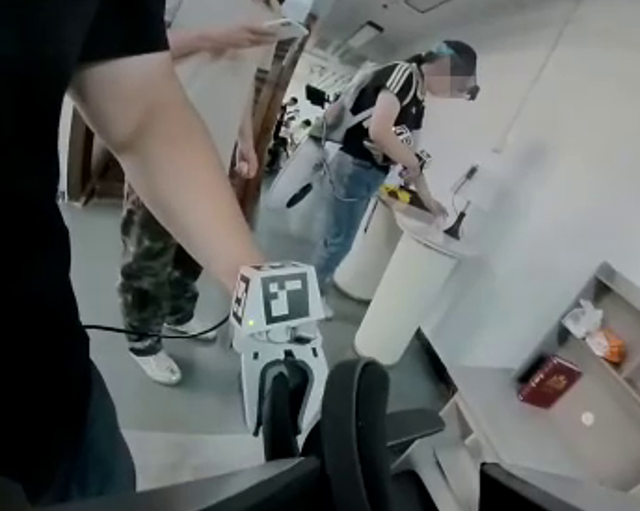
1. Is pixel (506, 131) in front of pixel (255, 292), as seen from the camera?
No.
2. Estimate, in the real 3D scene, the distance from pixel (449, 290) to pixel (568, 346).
84.1 cm or so.
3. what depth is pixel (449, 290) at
About 158.9 cm from the camera.
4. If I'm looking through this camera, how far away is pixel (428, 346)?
About 162.5 cm from the camera.
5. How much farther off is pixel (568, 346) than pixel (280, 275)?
Just about 45.6 cm.
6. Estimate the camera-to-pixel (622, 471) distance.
Close to 38.7 cm.
